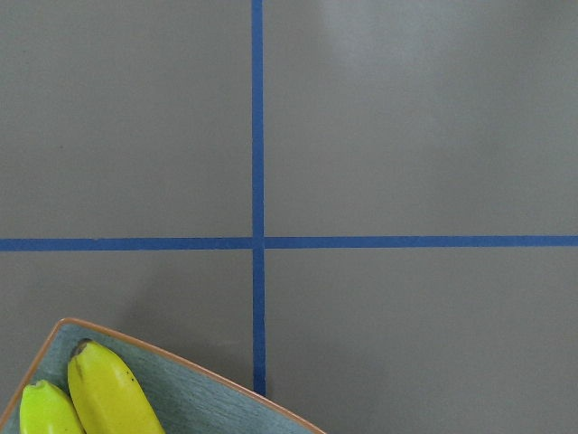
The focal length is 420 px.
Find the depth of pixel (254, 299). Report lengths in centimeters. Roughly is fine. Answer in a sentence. The camera sees pixel (254, 299) at a depth of 36 centimetres.
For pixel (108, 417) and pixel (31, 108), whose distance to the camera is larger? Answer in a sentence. As for pixel (108, 417) and pixel (31, 108), the farther away is pixel (31, 108).
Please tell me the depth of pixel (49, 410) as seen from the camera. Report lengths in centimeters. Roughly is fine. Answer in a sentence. Pixel (49, 410) lies at roughly 26 centimetres from the camera.
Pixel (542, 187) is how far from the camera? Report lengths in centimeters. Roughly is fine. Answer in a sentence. The camera sees pixel (542, 187) at a depth of 40 centimetres.
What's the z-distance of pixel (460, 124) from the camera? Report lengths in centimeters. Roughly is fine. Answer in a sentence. From the lens, pixel (460, 124) is about 40 centimetres away.
